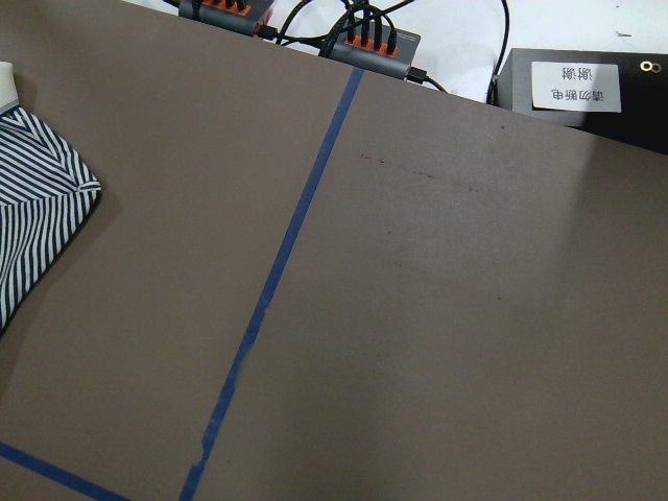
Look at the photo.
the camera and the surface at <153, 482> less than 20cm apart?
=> no
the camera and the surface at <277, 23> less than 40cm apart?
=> no
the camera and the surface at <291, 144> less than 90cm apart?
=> yes
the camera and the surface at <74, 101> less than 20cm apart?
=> no
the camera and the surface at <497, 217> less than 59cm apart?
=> yes
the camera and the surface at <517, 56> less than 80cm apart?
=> yes
